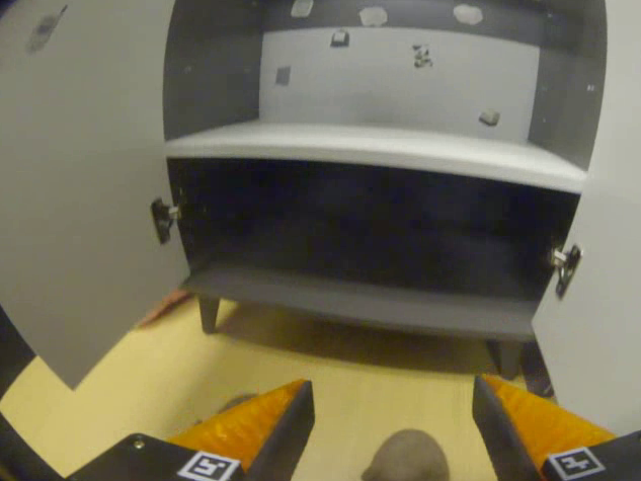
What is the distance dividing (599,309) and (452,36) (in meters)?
0.510

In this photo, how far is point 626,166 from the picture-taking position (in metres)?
0.160

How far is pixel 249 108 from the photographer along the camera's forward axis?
55.4 cm

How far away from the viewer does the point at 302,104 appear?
1.823 feet

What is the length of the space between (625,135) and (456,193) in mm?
385

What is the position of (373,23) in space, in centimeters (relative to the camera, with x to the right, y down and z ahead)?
(6.4, -42.5, 44.0)

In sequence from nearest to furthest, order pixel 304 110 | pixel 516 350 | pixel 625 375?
pixel 625 375 < pixel 516 350 < pixel 304 110

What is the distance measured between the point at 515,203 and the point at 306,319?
0.437m

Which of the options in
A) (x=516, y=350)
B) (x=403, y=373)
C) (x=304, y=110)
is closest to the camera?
(x=516, y=350)

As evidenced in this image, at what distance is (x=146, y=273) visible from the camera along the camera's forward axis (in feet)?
1.156

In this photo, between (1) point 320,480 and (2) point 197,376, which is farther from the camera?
(2) point 197,376

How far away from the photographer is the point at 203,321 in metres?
0.482

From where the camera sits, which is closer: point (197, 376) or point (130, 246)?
point (130, 246)

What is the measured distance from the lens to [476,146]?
35.7 centimetres

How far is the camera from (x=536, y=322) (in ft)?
0.942

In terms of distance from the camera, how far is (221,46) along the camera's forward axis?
1.348ft

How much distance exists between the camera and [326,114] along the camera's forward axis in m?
0.551

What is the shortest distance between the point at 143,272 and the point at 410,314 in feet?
1.045

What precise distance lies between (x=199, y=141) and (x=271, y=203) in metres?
0.302

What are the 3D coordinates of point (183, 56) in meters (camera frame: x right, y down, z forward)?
(-0.199, -0.273, 0.341)

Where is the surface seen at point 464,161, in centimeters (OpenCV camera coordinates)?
(12.8, -8.4, 26.7)

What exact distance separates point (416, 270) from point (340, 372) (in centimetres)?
19.0

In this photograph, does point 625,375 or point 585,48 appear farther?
point 585,48
